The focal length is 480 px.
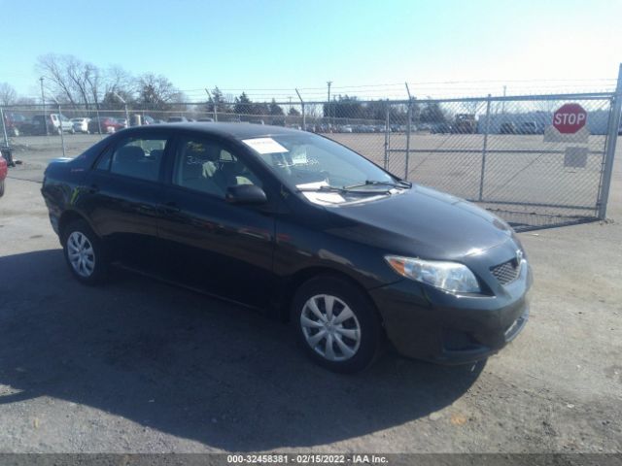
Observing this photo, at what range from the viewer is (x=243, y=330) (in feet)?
13.6

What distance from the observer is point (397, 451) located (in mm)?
2689

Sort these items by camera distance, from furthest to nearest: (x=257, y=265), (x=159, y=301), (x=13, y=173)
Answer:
(x=13, y=173)
(x=159, y=301)
(x=257, y=265)

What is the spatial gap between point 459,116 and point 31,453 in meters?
9.13

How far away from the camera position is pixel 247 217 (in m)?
3.68

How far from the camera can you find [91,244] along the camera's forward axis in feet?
16.2

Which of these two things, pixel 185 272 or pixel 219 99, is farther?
pixel 219 99

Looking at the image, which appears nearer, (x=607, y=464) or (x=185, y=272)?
(x=607, y=464)

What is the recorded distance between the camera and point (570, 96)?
788 centimetres

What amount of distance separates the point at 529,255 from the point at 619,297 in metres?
1.49

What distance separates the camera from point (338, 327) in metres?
3.35

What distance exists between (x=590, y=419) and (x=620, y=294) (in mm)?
2548

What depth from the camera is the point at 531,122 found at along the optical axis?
9195 mm

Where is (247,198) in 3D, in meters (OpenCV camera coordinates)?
(-0.46, -0.25, 3.51)

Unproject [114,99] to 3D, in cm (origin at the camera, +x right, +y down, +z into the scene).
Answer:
(-1659, -1126, 4056)

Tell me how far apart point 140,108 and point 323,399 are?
21.9 meters

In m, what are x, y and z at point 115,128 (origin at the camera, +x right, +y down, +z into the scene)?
(-11.60, -6.19, 28.52)

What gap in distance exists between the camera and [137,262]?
4605 millimetres

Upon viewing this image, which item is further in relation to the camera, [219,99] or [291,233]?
[219,99]

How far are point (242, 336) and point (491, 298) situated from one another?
2033 millimetres

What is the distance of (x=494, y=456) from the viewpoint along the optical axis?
8.70ft

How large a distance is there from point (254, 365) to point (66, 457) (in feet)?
4.39

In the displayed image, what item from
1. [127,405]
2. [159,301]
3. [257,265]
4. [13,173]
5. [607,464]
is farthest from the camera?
[13,173]
